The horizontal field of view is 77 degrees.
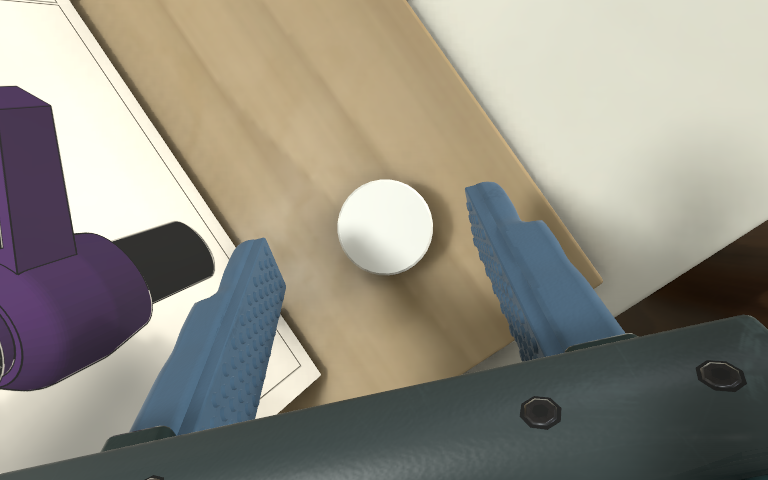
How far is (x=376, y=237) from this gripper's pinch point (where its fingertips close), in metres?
0.046

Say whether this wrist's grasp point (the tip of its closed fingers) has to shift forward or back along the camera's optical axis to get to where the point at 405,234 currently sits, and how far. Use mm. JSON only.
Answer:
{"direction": "forward", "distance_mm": 45}

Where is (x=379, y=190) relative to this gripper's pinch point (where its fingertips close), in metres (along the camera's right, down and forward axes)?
(0.002, -0.020, 0.046)

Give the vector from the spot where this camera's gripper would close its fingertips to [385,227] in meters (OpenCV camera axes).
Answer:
(0.005, -0.005, 0.046)

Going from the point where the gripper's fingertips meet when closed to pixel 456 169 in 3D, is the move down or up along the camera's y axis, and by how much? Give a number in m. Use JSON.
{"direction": "up", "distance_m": 0.032}

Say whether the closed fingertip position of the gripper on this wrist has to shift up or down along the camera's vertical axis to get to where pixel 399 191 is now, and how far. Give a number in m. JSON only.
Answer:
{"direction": "up", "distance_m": 0.020}

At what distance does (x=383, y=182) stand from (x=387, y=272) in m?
0.037

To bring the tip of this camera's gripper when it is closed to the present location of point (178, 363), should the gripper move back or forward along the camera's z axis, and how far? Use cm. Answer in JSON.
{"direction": "back", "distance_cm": 4.9}

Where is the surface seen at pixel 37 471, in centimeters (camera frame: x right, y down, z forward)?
(-5.0, 3.3, 6.9)

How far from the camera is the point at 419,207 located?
197mm

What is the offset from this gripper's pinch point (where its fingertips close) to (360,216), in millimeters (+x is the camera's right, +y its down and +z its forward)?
(-6, -9, 47)

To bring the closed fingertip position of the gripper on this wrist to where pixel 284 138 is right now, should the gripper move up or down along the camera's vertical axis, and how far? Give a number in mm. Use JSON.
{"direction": "up", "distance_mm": 47}

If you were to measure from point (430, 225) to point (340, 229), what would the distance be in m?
0.037

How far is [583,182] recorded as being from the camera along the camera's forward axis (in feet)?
0.735

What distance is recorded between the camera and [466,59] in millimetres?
228

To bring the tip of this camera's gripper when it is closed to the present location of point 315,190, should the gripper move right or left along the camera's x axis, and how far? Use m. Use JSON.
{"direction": "left", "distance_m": 0.028}

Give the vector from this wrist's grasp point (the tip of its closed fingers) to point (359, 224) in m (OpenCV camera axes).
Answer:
(-0.006, -0.006, 0.047)

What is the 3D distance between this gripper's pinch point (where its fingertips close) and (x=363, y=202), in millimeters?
49

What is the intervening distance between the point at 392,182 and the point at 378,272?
38 mm

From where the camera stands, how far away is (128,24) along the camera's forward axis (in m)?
0.231
